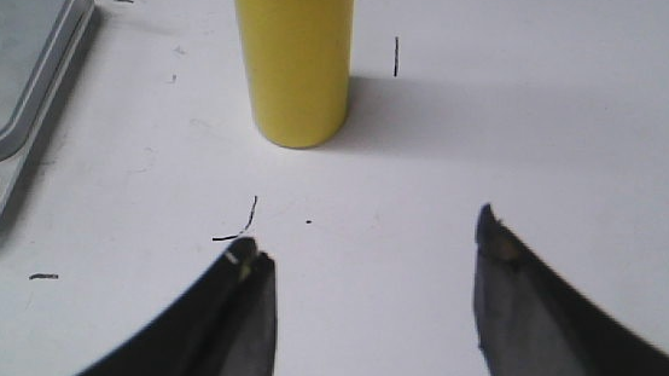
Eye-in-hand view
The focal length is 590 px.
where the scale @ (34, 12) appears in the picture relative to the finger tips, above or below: Above.
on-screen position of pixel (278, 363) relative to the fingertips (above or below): Below.
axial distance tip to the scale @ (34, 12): 28.5cm.
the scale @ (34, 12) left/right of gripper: Left.
